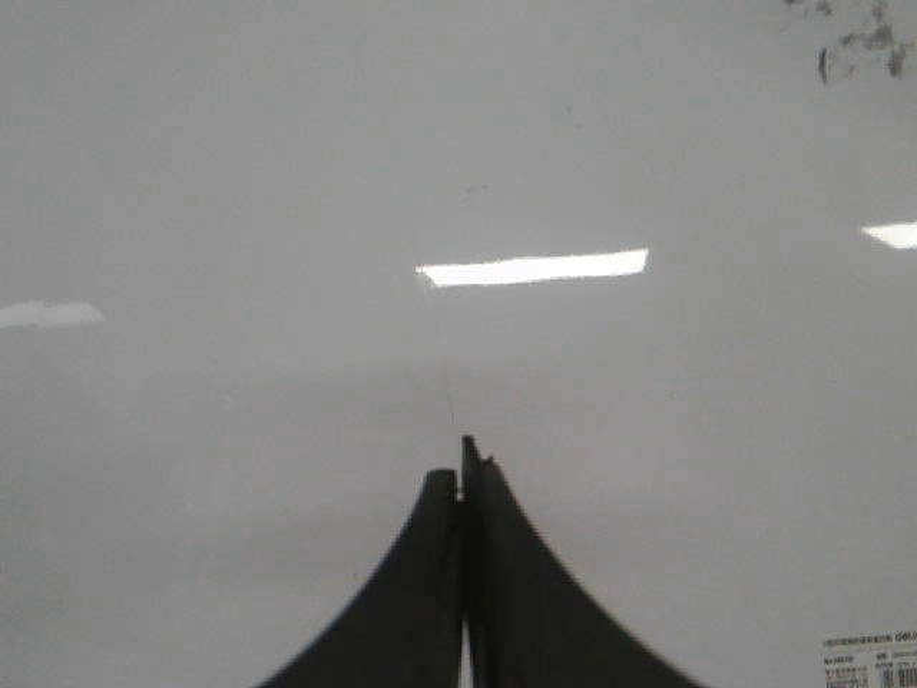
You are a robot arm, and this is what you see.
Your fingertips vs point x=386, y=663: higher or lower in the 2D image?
Higher.

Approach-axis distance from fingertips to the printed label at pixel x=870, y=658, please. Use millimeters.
151 mm.

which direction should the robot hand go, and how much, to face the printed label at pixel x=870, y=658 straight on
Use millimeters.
Right 184 mm, then down 182 mm.

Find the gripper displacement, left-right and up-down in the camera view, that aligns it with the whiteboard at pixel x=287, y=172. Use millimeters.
Left 80 mm, then up 24 mm.

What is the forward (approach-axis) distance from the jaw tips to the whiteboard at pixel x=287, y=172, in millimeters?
227 mm.

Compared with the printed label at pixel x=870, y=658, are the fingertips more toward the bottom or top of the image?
Top.

